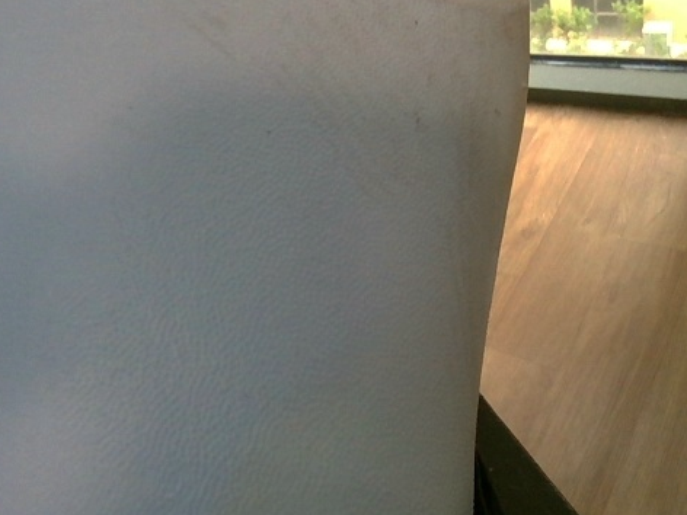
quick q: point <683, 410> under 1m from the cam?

Yes.

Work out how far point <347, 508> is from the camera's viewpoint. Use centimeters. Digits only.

6.4

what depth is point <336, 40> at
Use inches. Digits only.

2.6

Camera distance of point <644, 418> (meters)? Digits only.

0.586

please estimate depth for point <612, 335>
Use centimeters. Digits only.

66.9

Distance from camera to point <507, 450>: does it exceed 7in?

No.

